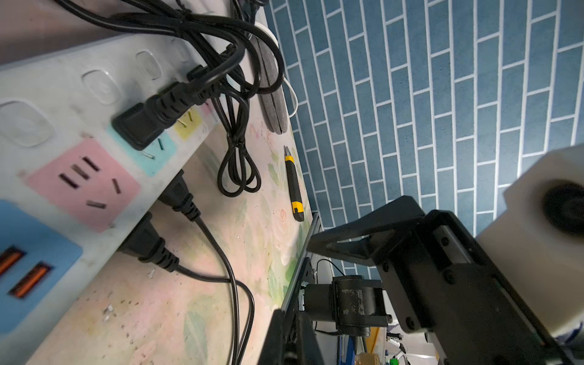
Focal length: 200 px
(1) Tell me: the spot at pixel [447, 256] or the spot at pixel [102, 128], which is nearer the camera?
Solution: the spot at pixel [102, 128]
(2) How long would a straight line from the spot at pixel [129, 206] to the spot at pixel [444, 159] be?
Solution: 66.0 centimeters
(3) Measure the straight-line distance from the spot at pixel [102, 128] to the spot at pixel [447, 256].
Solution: 21.7 centimeters
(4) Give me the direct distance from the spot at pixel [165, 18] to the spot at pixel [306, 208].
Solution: 46.2 centimeters
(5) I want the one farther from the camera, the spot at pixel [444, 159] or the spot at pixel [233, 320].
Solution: the spot at pixel [444, 159]
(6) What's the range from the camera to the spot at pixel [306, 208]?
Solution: 55.7 centimeters
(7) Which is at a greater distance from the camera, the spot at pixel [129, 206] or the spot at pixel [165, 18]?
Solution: the spot at pixel [165, 18]
